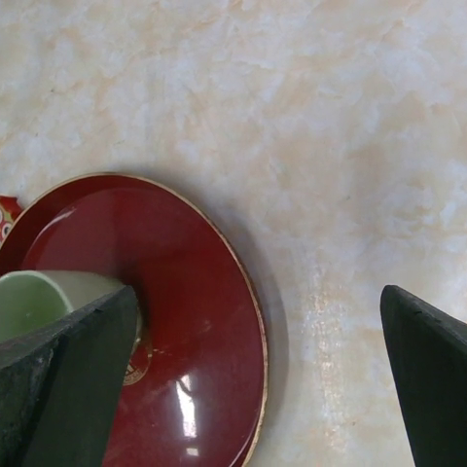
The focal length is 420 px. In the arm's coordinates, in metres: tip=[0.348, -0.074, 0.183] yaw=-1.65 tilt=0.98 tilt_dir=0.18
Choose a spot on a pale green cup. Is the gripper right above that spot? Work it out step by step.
Pale green cup: pixel (30, 297)
Spot straight below the gripper: (346, 279)
Gap right in the image ≈ -0.217 m
Gap up in the image ≈ -0.013 m
Image right, in the arm's axes = (cos(yaw), sin(yaw)) = (cos(-1.65), sin(-1.65)) = (-0.079, -0.997)
Image up, in the arm's axes = (-sin(yaw), cos(yaw)) = (0.997, -0.079)
Move = gap right × image right + gap up × image up = -0.217 × (-0.079, -0.997) + (-0.013) × (0.997, -0.079) = (0.004, 0.217) m
Goal = tip + move = (0.348, -0.074) + (0.004, 0.217) = (0.352, 0.143) m
Length of the move = √(0.004² + 0.217²) = 0.217 m
Lined up (within 0.02 m)? 0.217 ≥ 0.02, so no
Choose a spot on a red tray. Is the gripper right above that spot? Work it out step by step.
Red tray: pixel (113, 226)
Spot straight below the gripper: (346, 279)
Gap right in the image ≈ -0.207 m
Gap up in the image ≈ 0.045 m
Image right, in the arm's axes = (cos(yaw), sin(yaw)) = (cos(-1.65), sin(-1.65)) = (-0.079, -0.997)
Image up, in the arm's axes = (-sin(yaw), cos(yaw)) = (0.997, -0.079)
Move = gap right × image right + gap up × image up = -0.207 × (-0.079, -0.997) + 0.045 × (0.997, -0.079) = (0.061, 0.203) m
Goal = tip + move = (0.348, -0.074) + (0.061, 0.203) = (0.409, 0.129) m
Length of the move = √(0.061² + 0.203²) = 0.212 m
Lined up (within 0.02 m)? 0.212 ≥ 0.02, so no
